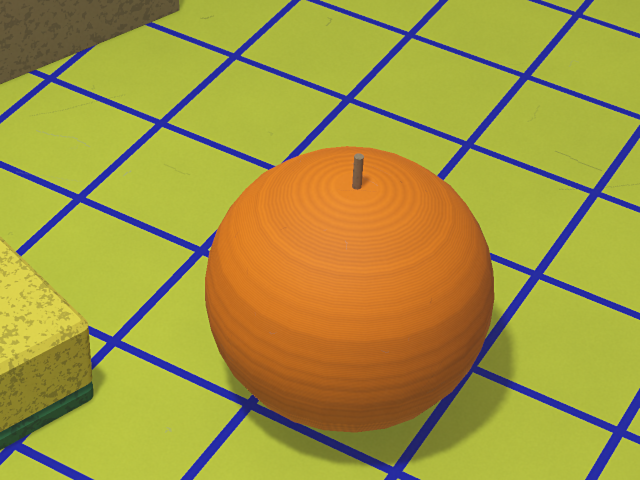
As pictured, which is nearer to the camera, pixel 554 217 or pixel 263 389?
pixel 263 389

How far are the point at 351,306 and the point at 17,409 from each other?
101 millimetres

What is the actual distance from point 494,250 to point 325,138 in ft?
0.252

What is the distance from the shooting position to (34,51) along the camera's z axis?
1.894ft

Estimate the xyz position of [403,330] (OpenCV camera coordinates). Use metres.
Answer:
(0.021, 0.023, 0.416)

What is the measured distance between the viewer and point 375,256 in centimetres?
41.5

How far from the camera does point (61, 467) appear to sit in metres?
0.448

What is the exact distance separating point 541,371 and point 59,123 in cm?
19.1

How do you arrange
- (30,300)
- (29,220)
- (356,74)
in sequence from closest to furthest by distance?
(30,300)
(29,220)
(356,74)

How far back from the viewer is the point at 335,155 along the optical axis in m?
0.440

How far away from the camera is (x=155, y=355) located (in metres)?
0.481

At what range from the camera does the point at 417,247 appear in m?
0.419

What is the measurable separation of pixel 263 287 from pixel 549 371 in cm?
10.7

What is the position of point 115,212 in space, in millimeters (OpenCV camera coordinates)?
(-66, -9, 528)

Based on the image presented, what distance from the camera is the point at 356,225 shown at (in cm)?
41.9

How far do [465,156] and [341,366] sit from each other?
15.8cm

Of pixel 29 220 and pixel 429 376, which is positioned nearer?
pixel 429 376

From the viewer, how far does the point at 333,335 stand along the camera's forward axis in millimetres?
414

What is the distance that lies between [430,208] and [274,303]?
0.049 metres

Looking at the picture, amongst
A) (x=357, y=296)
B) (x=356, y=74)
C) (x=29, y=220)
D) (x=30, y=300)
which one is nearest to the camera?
(x=357, y=296)

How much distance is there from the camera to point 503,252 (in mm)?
521

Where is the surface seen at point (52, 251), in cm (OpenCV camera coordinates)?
(-8.4, 0.4, 51.3)

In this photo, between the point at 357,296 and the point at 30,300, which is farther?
the point at 30,300
